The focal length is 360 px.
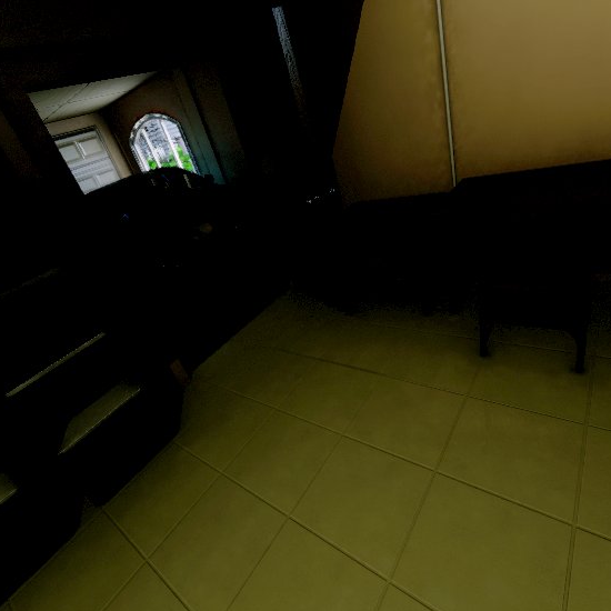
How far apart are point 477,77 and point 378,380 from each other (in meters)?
1.98

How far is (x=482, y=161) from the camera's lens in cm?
249

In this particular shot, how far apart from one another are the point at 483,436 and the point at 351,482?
67 centimetres

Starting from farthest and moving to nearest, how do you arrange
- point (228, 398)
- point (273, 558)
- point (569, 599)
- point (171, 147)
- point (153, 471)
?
1. point (171, 147)
2. point (228, 398)
3. point (153, 471)
4. point (273, 558)
5. point (569, 599)

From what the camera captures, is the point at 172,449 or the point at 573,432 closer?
the point at 573,432

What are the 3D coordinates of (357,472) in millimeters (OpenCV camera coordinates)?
(248, 818, 1761)

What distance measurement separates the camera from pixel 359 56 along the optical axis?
2.55m

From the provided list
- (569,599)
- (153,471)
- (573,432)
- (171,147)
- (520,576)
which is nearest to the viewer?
(569,599)

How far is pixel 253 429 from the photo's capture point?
2187 millimetres

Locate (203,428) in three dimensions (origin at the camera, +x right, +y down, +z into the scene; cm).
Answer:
(-67, 81, 232)

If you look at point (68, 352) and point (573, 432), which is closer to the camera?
point (573, 432)

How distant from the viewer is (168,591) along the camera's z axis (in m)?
1.52

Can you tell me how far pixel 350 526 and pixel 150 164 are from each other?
663 inches

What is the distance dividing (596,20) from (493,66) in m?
0.47

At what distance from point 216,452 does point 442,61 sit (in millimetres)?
2806

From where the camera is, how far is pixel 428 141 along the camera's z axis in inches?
103

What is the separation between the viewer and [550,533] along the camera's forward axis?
136 cm

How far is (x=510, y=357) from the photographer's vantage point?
2132 mm

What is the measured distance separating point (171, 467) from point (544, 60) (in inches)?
125

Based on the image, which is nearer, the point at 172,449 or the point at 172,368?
the point at 172,449

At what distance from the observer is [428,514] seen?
1.52 meters

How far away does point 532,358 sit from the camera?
2.08 meters

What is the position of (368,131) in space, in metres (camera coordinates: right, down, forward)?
(0.49, -1.37, 2.81)
